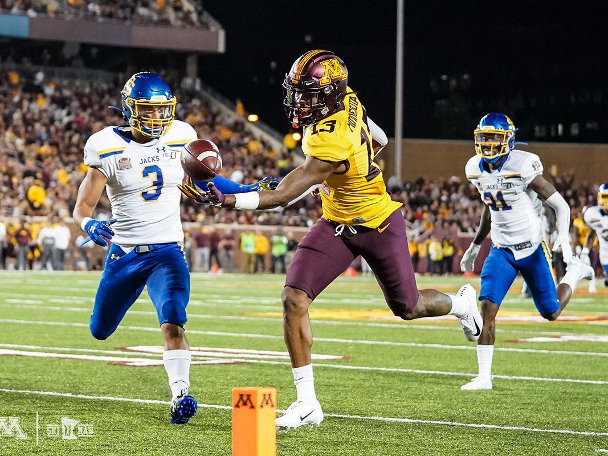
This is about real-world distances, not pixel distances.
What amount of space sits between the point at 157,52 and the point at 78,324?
51.4 meters

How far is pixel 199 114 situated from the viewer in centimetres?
6640

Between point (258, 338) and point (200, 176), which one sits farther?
point (258, 338)

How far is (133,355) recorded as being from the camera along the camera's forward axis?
1770cm

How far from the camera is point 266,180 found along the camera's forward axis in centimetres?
1052

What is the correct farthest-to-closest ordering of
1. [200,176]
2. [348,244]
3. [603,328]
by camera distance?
[603,328]
[348,244]
[200,176]

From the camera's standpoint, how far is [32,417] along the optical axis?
11.5 m

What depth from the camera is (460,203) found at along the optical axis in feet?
208

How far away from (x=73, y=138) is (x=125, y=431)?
160 feet

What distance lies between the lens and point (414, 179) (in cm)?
7310

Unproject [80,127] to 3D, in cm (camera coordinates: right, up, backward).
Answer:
(-607, 272, -6035)

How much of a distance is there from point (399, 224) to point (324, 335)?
34.8 ft

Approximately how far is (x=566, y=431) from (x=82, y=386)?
397cm

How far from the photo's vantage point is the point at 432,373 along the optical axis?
632 inches

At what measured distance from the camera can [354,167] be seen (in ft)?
36.2

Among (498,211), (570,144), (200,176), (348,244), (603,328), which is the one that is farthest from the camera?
(570,144)

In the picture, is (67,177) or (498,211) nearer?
(498,211)

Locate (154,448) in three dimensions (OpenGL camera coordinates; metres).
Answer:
(-0.66, -0.97, -9.79)

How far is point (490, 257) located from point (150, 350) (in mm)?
3960

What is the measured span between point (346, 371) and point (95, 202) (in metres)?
4.17

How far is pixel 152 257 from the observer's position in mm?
11810

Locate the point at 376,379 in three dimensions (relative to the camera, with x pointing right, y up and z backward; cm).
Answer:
(50, -104, -1524)
